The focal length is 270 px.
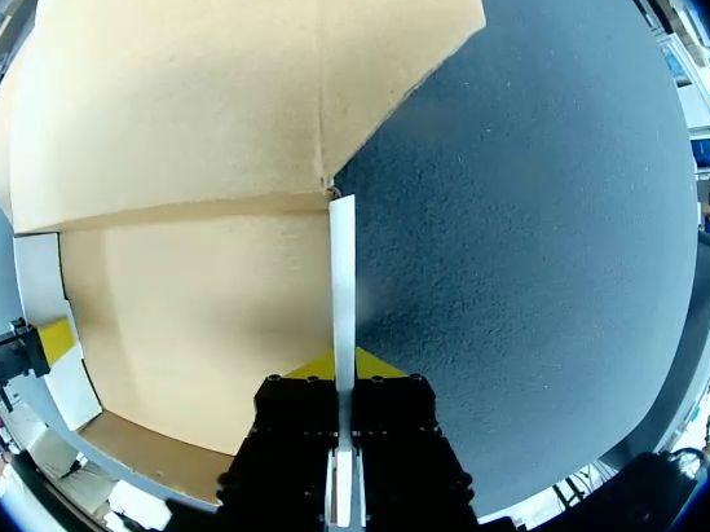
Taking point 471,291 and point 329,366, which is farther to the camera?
point 471,291

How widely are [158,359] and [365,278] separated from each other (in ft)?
0.356

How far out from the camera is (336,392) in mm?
75

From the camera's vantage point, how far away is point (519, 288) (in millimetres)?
108

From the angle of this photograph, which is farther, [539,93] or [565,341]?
[565,341]

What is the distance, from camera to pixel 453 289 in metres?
0.107

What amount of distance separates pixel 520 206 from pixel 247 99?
12.2 centimetres

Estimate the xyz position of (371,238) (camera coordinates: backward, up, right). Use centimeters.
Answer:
(-10.2, 1.0, 0.6)

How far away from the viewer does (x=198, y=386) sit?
0.345 ft

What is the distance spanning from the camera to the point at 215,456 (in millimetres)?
110

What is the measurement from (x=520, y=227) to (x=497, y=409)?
97 mm

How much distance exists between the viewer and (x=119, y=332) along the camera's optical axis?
0.101m

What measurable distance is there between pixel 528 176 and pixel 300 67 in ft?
0.350

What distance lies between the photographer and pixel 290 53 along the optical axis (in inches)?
3.22

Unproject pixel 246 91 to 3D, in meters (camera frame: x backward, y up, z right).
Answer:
(-0.084, 0.068, -0.042)

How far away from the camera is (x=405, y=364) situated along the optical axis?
0.367ft

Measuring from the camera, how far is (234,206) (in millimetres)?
92

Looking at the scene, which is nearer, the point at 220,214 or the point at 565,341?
the point at 220,214

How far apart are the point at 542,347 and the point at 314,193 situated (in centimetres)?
13.4

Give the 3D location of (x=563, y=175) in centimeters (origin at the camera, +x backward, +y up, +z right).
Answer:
(-10.0, 4.3, 10.3)

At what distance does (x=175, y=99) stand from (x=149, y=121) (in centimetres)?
1.6
